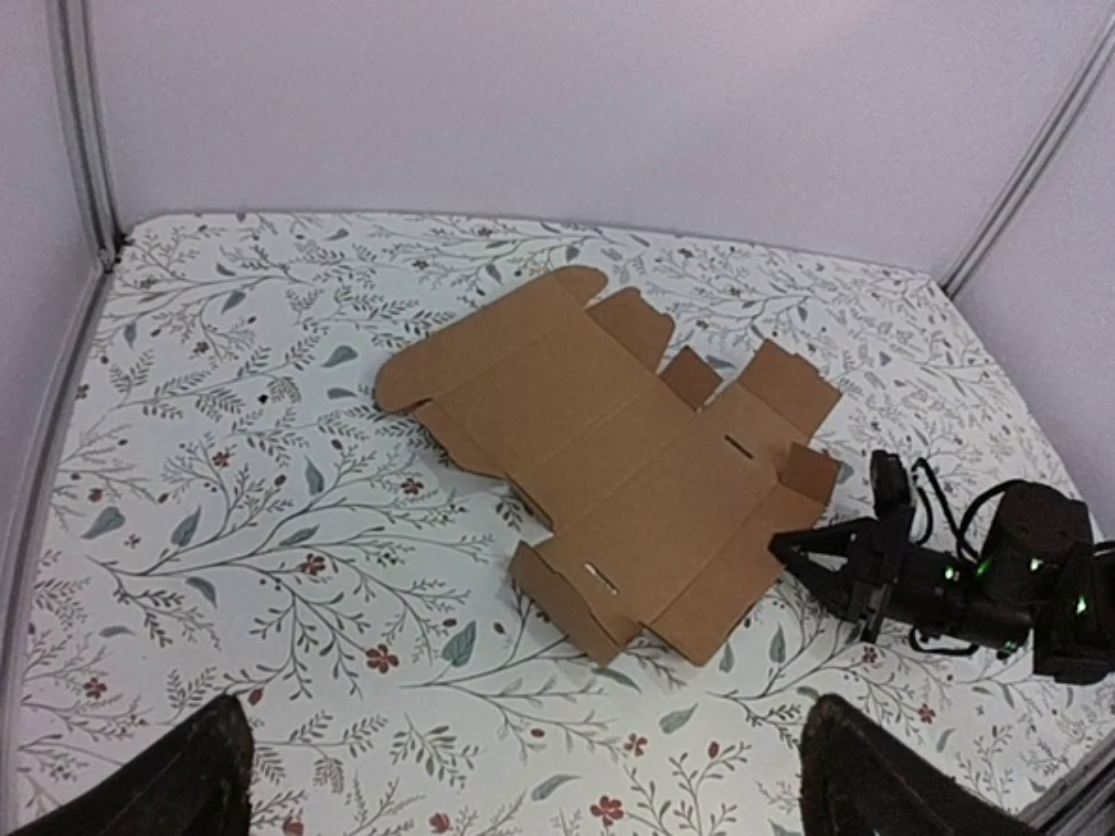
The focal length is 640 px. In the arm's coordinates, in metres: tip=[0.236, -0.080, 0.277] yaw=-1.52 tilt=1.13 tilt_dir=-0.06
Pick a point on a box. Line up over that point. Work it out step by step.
Box: pixel (663, 482)
Spot straight below the gripper: (411, 820)
Error right in the picture ≈ 0.172 m
Error up in the picture ≈ 0.249 m
Picture right, in the arm's axes = (cos(yaw), sin(yaw)) = (cos(-1.52), sin(-1.52)) = (0.051, -0.999)
Picture up, in the arm's axes = (-sin(yaw), cos(yaw)) = (0.999, 0.051)
Move = error right × picture right + error up × picture up = 0.172 × (0.051, -0.999) + 0.249 × (0.999, 0.051) = (0.258, -0.159) m
Goal = tip + move = (0.236, -0.080) + (0.258, -0.159) = (0.494, -0.239) m
Distance to move = √(0.258² + (-0.159)²) = 0.303 m
Already lined up (within 0.02 m)? 0.303 ≥ 0.02, so no
